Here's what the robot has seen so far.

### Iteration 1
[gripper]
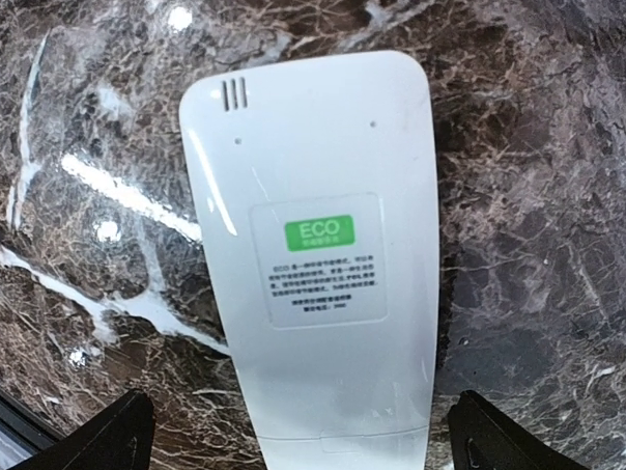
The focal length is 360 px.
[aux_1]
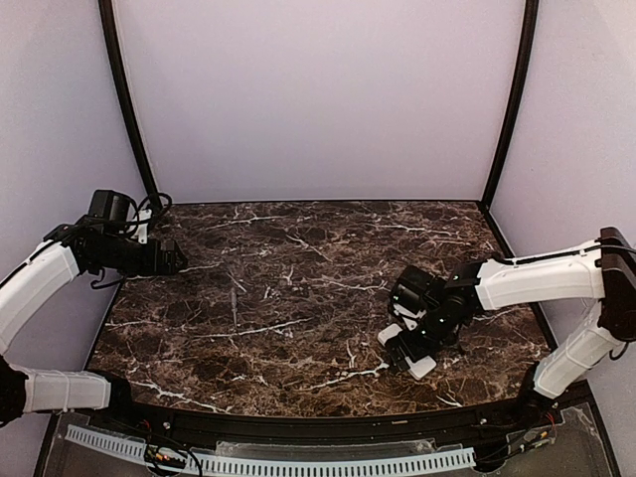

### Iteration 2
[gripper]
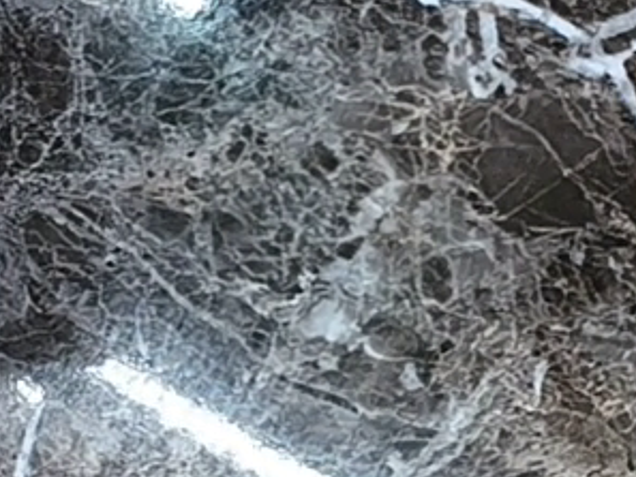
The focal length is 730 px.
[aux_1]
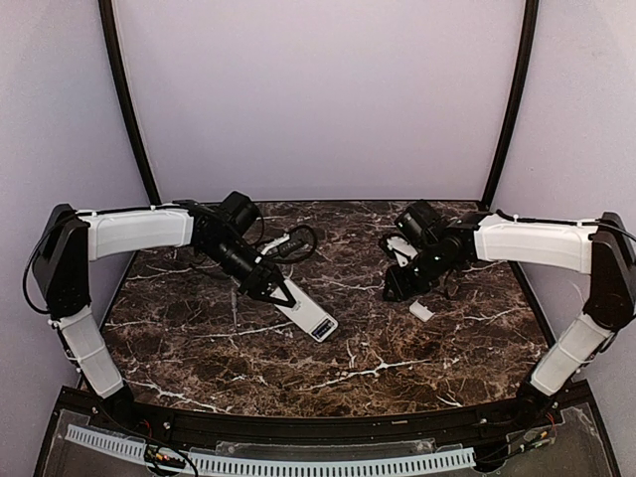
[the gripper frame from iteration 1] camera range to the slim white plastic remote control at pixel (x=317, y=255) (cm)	7.8
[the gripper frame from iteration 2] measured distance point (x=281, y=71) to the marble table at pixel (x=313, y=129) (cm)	1.6
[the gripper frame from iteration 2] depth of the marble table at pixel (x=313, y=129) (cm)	17.5
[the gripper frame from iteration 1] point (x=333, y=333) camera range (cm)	8.4
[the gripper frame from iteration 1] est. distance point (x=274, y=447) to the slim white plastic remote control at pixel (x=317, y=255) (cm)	6.7
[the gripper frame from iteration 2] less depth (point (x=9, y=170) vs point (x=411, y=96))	point (x=411, y=96)
